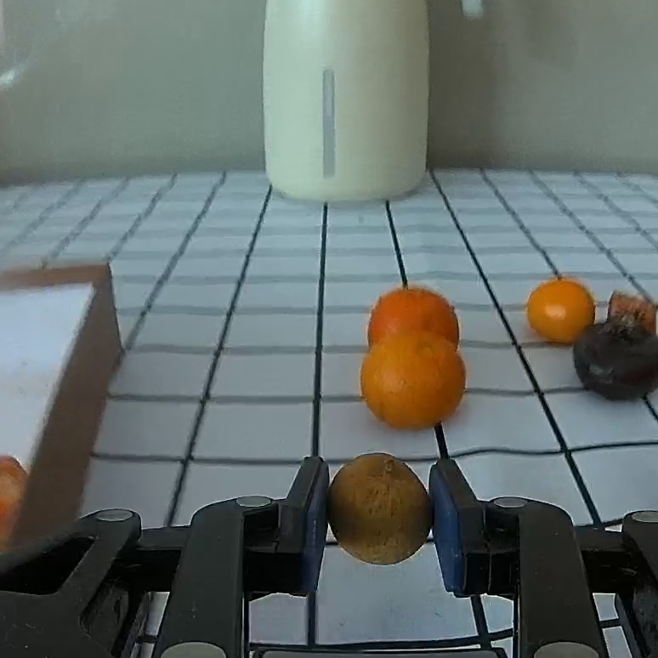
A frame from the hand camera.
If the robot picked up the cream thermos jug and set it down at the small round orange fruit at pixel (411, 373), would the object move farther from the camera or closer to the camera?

closer

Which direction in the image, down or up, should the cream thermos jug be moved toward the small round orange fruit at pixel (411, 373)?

down

